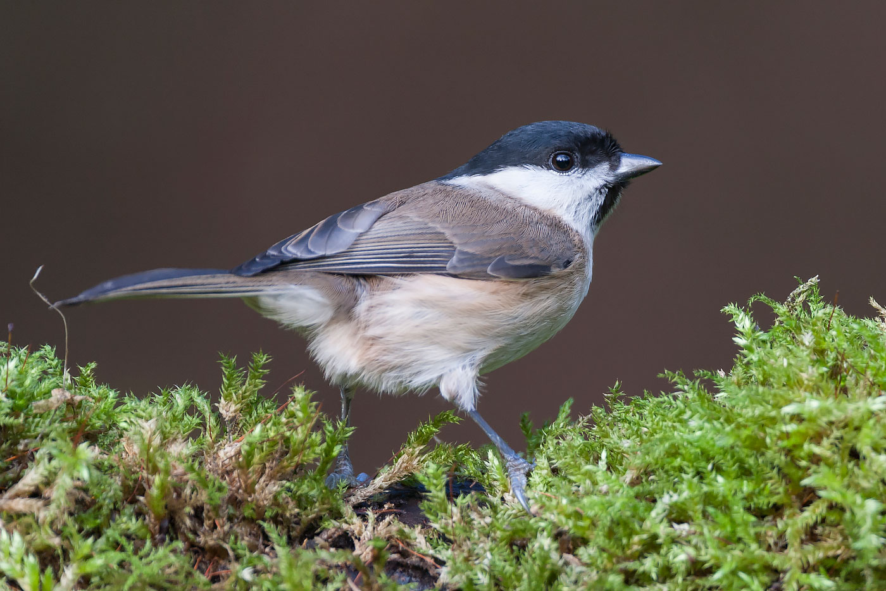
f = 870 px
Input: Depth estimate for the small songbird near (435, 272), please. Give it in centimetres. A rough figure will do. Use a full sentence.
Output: Measured from the camera, the small songbird near (435, 272) is 16 centimetres away.
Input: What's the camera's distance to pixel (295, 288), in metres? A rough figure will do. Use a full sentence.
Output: From the lens, pixel (295, 288) is about 0.16 metres away.
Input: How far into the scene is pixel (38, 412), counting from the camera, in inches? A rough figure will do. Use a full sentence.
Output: Pixel (38, 412) is at a depth of 5 inches.
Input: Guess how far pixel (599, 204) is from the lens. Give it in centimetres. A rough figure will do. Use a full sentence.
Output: The distance from the camera to pixel (599, 204) is 19 centimetres.
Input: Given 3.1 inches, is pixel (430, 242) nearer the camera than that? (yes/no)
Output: No
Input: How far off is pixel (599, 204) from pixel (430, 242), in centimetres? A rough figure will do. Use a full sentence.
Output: The straight-line distance between pixel (430, 242) and pixel (599, 204) is 4 centimetres.
